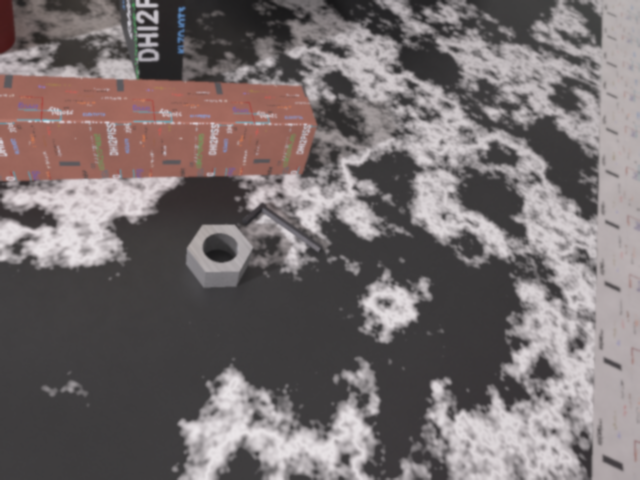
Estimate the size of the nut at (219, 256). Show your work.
True size ≈ 3.5 cm
Opposite edges: (187, 256), (250, 256)
Size in the image = 250 − 187 = 63 px
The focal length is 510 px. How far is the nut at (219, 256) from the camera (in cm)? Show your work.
Depth = focal length × true size ÷ size in the image = 510 × 3.5 ÷ 63 = 28.3 cm
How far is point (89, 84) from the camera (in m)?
0.298
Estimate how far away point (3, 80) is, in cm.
28.4
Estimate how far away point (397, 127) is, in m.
0.421
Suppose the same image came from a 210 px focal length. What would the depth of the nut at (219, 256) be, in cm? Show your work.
Depth = focal length × true size ÷ size in the image = 210 × 3.5 ÷ 63 = 11.7 cm
